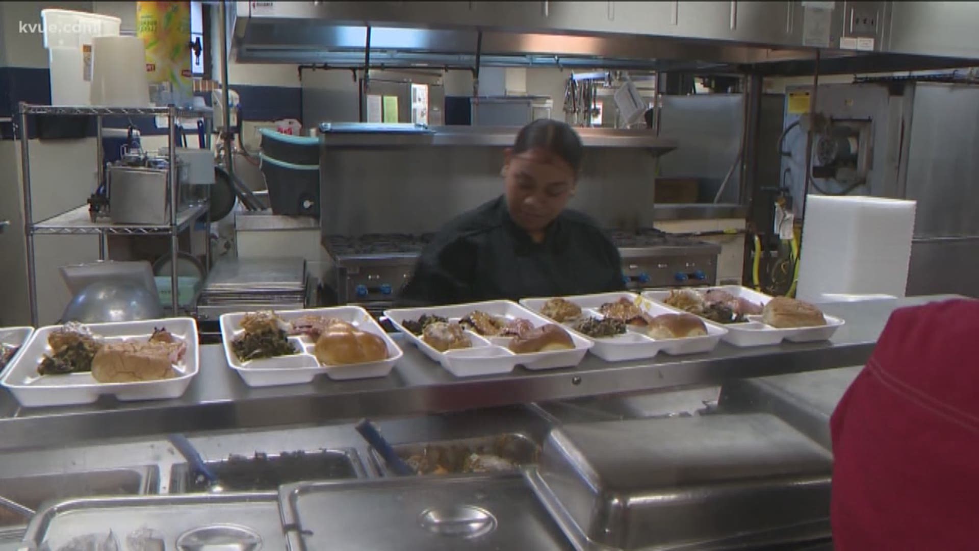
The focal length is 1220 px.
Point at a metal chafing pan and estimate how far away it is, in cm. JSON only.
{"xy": [420, 514], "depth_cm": 166.1}
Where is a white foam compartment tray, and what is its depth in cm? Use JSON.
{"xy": [634, 335], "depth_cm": 173.0}
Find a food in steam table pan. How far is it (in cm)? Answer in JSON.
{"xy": [273, 472], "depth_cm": 184.8}
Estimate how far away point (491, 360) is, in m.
1.598
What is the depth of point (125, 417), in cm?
145.5
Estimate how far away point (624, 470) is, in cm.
165.6
